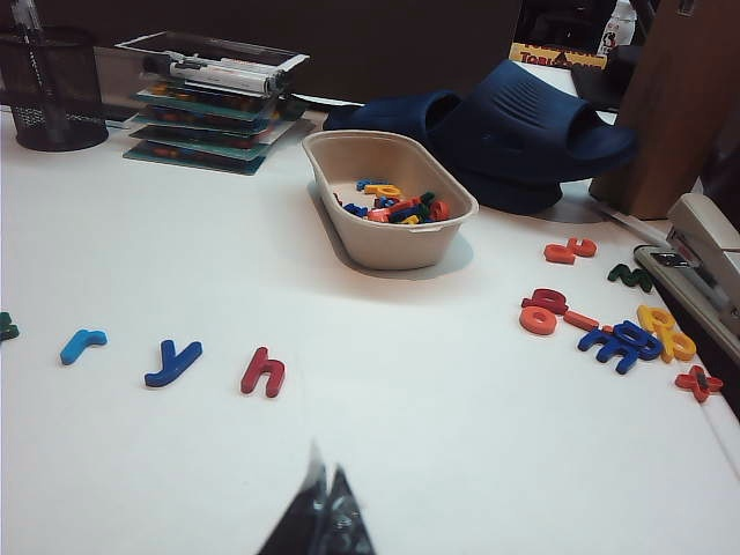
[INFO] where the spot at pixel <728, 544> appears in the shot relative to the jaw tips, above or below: below
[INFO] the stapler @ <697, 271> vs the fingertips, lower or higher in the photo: higher
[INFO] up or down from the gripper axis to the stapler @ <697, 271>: down
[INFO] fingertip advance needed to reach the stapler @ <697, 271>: 29.4 cm
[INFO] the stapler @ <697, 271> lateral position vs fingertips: 25.1 cm to the right
